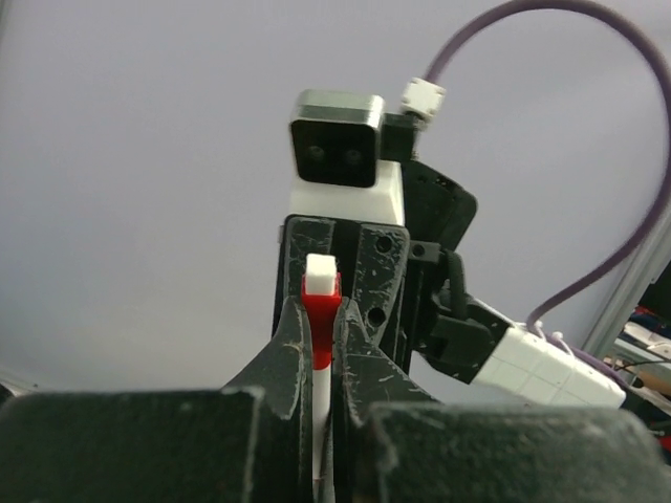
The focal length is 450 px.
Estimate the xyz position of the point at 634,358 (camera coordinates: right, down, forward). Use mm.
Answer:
(541, 194, 822)

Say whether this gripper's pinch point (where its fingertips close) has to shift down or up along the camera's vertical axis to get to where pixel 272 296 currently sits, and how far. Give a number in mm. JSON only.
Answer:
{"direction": "down", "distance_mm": 52}

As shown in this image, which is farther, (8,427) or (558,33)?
(558,33)

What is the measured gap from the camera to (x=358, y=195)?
0.226 meters

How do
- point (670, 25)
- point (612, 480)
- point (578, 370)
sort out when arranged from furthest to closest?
point (670, 25) > point (578, 370) > point (612, 480)

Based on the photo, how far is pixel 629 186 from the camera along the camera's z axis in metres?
0.648

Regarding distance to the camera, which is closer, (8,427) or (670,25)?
(8,427)

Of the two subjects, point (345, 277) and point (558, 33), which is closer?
point (345, 277)

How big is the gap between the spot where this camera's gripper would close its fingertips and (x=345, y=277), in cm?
5.8

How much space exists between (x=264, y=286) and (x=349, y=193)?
1.692ft

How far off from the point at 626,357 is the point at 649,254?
0.259m

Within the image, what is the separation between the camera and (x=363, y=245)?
203 mm

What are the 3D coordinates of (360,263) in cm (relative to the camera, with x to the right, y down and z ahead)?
(1.1, 0.5, 20.1)

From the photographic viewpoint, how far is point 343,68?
0.636 metres

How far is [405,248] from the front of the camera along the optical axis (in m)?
0.202

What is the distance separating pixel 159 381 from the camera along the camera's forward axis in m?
0.771

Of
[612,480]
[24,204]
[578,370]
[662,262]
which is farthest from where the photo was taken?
[24,204]

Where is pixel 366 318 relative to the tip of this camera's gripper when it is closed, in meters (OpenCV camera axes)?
(0.016, 0.009, 0.042)

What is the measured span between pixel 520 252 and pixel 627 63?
0.287 meters

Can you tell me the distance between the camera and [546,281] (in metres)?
0.688

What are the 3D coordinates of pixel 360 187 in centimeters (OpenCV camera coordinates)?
(1.2, -3.2, 22.6)

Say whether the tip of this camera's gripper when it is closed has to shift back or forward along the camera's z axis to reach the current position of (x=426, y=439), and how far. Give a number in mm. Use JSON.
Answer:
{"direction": "back", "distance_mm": 109}

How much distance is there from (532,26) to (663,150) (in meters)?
0.254

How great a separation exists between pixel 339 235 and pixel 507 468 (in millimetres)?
180

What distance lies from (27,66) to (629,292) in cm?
95.7

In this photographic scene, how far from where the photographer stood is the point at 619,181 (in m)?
0.647

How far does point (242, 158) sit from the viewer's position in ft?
2.210
